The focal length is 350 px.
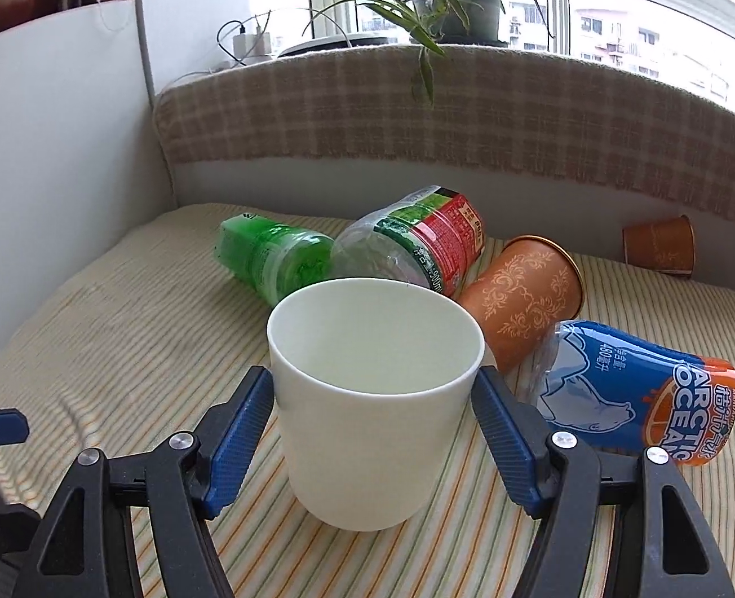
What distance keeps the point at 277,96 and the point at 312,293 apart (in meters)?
0.351

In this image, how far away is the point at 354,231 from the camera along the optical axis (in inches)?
8.13

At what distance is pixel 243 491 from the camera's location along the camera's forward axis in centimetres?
15.9

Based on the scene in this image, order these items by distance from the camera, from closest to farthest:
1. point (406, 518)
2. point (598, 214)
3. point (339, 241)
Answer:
point (406, 518) → point (339, 241) → point (598, 214)

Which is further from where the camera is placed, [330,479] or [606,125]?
[606,125]

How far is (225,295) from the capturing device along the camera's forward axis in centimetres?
29.4

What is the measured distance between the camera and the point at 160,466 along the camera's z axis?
0.207 feet

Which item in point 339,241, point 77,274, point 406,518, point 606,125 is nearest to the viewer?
point 406,518

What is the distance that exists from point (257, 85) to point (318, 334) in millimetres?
381

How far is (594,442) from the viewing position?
0.451 feet

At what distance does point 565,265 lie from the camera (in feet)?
0.621

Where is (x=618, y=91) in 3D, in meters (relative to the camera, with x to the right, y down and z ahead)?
(0.243, -0.197, 0.224)

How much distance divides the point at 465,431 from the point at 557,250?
0.123 m

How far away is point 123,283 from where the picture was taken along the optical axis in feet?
1.051

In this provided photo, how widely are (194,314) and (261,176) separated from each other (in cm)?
25.6

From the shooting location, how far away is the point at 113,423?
18.8 centimetres

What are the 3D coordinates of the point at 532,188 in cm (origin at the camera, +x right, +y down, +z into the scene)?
(17.6, -11.6, 32.8)

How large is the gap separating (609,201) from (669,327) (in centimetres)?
15.6

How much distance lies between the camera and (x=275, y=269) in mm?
222

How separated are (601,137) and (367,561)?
39.0 centimetres

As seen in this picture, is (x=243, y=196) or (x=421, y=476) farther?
(x=243, y=196)

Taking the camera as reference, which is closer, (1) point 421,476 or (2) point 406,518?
(1) point 421,476

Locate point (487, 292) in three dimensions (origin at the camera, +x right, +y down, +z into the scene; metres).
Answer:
(0.068, -0.003, 0.187)
